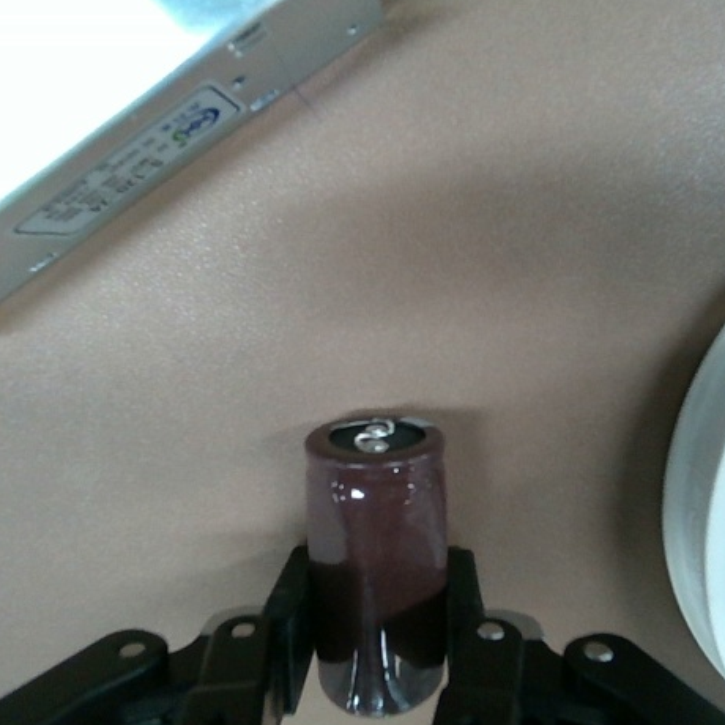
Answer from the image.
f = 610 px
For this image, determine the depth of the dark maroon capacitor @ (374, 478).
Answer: About 122 millimeters.
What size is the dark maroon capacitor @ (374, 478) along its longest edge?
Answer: Estimated 65 millimeters.
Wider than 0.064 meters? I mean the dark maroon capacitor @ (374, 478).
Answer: Nope
